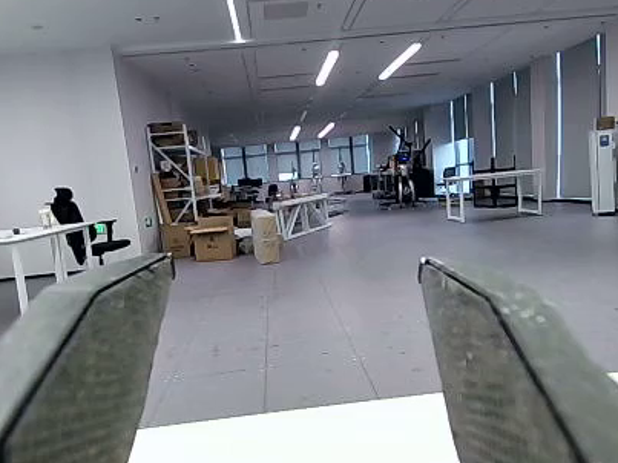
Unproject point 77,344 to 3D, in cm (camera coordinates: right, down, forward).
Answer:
(-3.2, 1.6, 6.4)

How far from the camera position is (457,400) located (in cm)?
7.9

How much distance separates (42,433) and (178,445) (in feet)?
1.32

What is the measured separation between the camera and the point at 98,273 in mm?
79

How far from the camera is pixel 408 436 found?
1.303ft

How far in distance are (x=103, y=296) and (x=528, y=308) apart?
0.06 metres

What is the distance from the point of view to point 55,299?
0.07 m

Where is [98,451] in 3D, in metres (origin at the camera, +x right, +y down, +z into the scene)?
(-0.031, 0.033, 0.068)

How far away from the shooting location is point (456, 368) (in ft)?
0.26

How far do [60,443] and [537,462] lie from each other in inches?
2.33

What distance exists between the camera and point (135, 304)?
3.21 inches

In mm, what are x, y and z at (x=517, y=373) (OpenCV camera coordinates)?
(27, 19, 61)

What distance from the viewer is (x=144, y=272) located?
0.281 feet

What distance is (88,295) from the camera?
0.07 metres

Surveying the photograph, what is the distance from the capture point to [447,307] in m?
0.08
